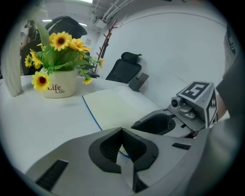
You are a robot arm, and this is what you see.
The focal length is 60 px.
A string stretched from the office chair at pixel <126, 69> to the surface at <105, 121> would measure 75.0 centimetres.
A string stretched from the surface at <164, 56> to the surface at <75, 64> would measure 77.3 centimetres.
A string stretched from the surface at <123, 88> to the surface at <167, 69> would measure 51.6 centimetres.
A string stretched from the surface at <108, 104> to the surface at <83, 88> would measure 12.6 centimetres.
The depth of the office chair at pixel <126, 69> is 73.1 centimetres.
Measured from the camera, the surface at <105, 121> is 13.6 centimetres away.
